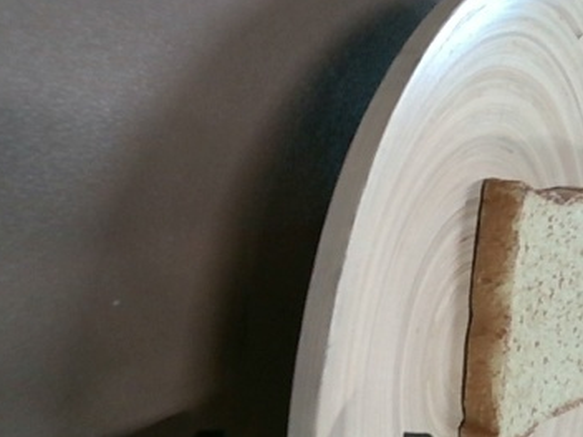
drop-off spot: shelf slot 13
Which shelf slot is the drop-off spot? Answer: Slot 13
Say how far the bread at (554,298) is from the plate at (479,177). Answer: 3 inches.
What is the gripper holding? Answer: The gripper doesn't appear to be holding anything.
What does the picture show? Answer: A piece of bread with a brown crust sits on a round, pale wood-look plate on a dark brownish surface.
